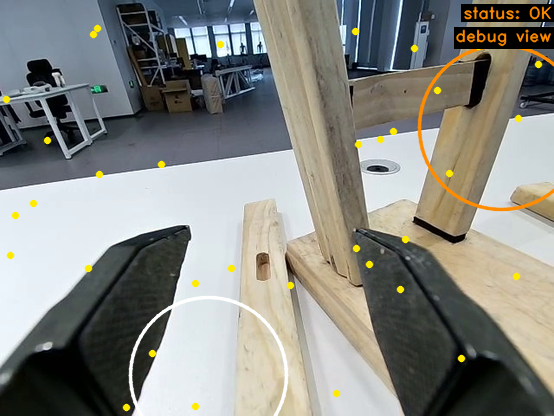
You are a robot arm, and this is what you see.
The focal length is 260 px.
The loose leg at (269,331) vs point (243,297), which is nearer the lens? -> the loose leg at (269,331)
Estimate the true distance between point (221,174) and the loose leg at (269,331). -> about 12.3 inches
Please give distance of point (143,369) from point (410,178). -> about 14.4 inches
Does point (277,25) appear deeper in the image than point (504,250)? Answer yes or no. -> no
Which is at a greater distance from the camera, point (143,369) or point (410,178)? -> point (410,178)
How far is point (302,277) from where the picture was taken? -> about 7.9 inches
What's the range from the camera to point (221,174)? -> about 16.4 inches
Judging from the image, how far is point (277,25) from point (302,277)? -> about 6.1 inches
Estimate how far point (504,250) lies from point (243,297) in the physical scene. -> about 7.4 inches
